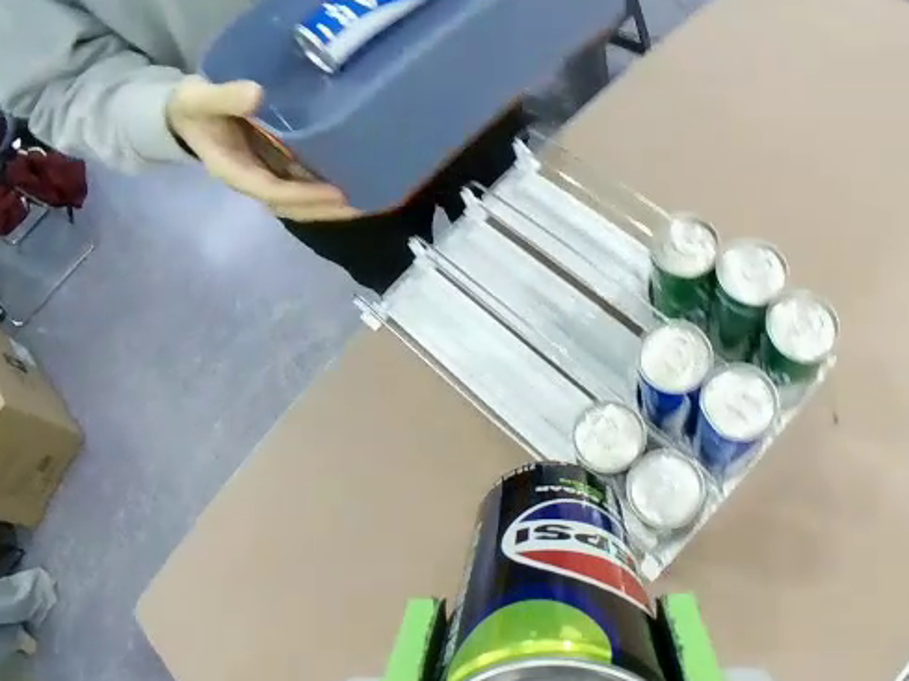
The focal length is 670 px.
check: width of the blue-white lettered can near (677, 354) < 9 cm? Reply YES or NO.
YES.
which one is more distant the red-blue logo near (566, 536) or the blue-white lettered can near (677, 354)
The blue-white lettered can.
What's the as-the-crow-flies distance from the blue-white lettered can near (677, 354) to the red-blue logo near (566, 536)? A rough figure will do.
32 cm.
